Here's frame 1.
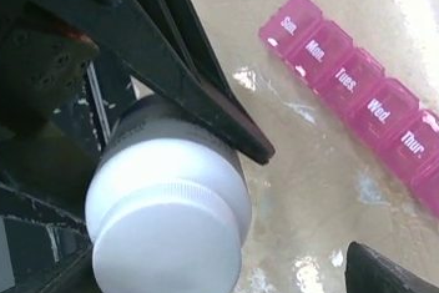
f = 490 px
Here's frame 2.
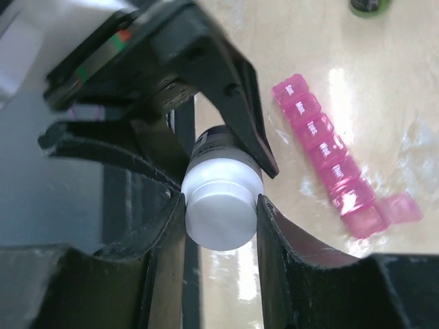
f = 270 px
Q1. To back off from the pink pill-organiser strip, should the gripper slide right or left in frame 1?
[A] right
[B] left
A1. B

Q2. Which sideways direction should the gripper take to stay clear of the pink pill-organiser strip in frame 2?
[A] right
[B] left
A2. B

